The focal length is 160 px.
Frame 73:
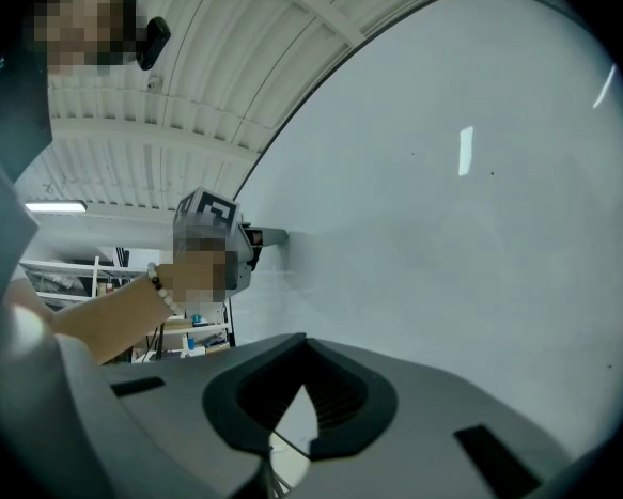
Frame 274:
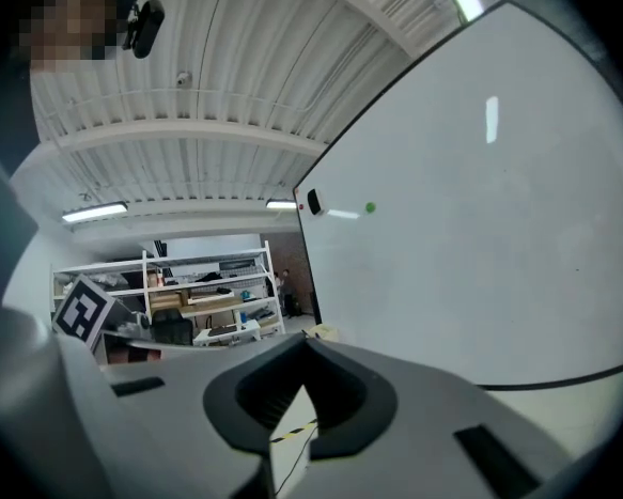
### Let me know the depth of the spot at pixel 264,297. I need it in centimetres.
~270.9 centimeters

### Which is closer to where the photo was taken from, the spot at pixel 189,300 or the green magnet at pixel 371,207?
The green magnet at pixel 371,207

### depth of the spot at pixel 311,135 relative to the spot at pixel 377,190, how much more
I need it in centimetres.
~142.4 centimeters

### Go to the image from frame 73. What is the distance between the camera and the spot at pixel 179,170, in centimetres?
~159.7 centimeters

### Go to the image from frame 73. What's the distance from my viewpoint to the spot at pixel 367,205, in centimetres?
~20.4 centimeters

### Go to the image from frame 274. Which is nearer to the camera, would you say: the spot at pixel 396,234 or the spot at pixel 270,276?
The spot at pixel 396,234

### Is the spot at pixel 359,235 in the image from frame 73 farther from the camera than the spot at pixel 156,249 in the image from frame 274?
No

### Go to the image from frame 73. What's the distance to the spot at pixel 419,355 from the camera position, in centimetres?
~13.9 centimeters

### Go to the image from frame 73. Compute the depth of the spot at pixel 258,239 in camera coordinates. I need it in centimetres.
~26.2 centimeters

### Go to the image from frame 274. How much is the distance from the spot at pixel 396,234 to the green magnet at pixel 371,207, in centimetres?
~12.1 centimeters

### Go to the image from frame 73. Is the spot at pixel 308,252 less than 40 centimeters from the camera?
Yes

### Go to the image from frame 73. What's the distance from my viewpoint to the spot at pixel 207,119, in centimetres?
~117.2 centimeters

